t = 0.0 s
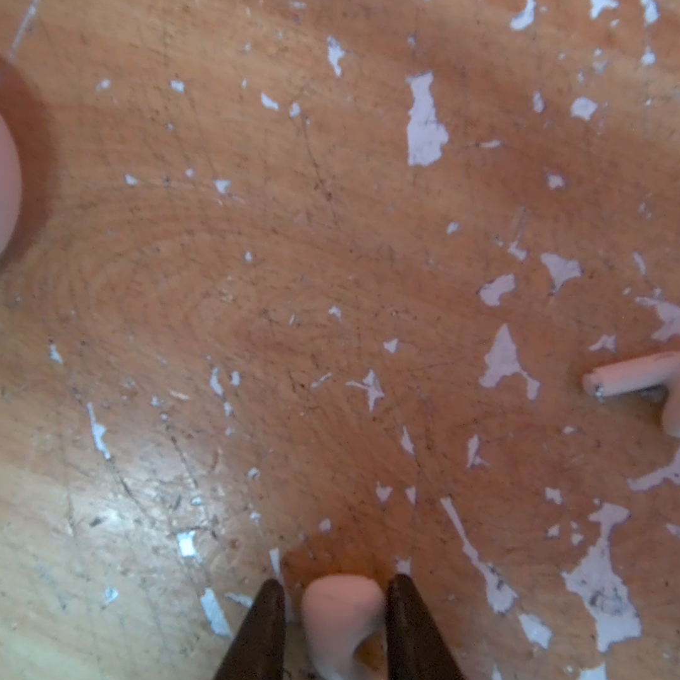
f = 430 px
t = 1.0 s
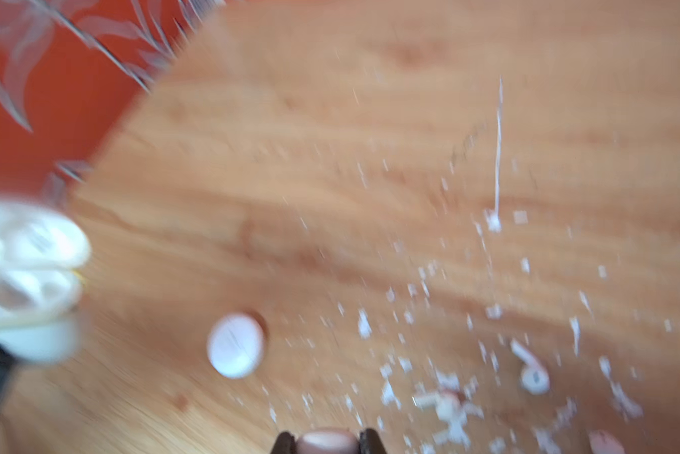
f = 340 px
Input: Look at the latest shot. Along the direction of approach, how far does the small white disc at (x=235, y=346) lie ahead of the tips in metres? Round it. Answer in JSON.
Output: {"answer_m": 0.16}
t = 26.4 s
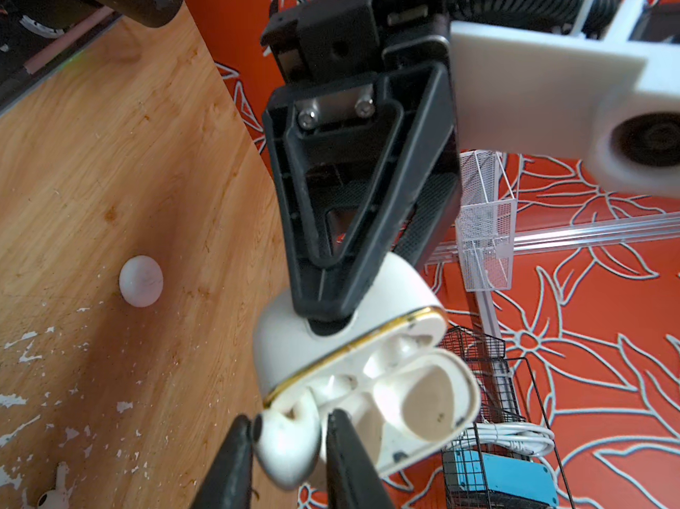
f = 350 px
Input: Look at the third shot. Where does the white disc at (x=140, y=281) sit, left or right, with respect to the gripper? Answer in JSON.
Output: {"answer": "left"}
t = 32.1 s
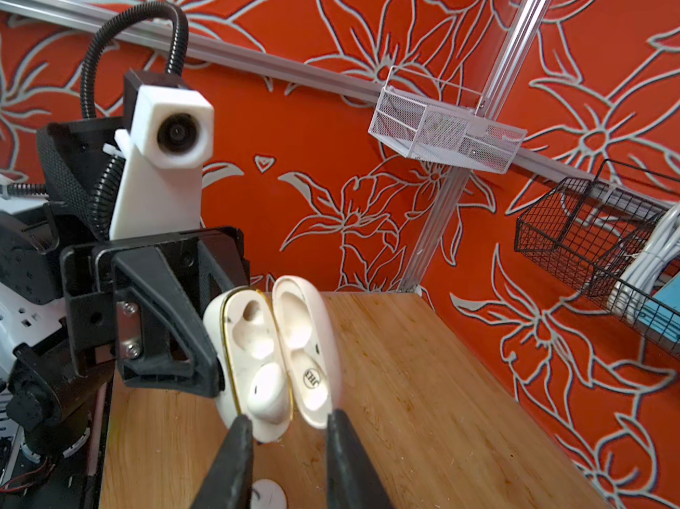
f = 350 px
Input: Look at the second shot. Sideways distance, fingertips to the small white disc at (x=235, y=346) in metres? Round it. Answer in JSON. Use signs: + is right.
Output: {"right_m": -0.08}
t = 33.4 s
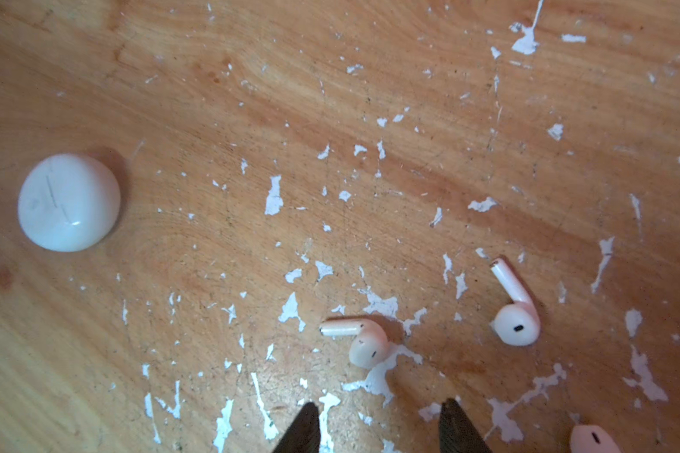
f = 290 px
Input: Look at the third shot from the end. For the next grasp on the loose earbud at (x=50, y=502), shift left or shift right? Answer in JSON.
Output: {"answer": "left"}
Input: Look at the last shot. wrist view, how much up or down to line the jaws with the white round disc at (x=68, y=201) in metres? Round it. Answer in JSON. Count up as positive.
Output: {"up_m": 0.04}
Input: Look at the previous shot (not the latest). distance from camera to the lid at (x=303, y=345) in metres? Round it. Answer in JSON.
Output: {"answer_m": 0.13}
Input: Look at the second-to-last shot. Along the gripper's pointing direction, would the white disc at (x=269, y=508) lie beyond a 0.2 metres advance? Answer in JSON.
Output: {"answer": false}
